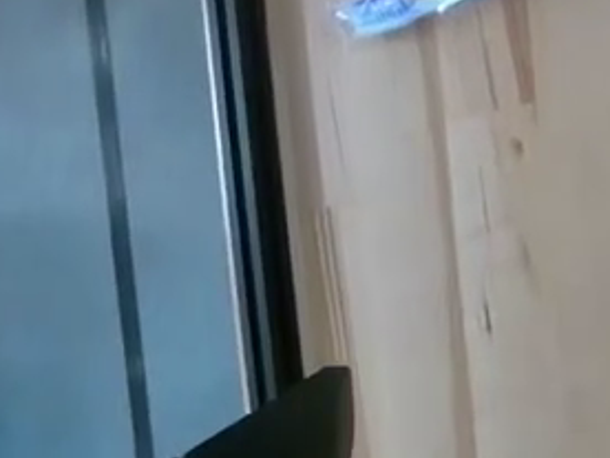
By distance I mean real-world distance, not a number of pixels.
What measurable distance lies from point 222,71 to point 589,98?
0.181 m

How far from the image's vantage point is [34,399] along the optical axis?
2268 mm

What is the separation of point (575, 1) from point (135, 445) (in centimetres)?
188.9

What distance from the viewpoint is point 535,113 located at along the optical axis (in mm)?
280

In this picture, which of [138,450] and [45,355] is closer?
[138,450]

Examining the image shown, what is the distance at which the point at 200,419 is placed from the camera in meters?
1.798

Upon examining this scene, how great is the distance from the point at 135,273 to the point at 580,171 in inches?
69.70

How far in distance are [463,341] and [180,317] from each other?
5.223ft

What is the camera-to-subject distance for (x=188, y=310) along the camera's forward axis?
182.0 centimetres

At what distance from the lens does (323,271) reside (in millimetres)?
356

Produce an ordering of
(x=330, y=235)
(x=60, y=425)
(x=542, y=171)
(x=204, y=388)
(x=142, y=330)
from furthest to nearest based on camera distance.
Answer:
(x=60, y=425) → (x=142, y=330) → (x=204, y=388) → (x=330, y=235) → (x=542, y=171)

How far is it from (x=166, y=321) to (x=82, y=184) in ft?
1.561

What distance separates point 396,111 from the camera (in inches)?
12.82

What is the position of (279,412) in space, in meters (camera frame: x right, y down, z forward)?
(-0.003, 0.023, 0.090)

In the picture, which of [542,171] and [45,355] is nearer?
[542,171]

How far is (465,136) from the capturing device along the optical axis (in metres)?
0.302

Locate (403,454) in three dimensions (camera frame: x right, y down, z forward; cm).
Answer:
(4.5, 10.4, 32.4)

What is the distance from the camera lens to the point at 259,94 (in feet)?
1.219

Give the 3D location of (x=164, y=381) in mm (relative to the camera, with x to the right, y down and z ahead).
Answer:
(-340, 383, 1884)

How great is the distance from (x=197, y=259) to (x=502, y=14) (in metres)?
1.554

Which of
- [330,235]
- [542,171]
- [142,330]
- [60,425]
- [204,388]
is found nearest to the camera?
[542,171]

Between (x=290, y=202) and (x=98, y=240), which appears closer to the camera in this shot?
(x=290, y=202)

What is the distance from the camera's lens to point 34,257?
2.258 m
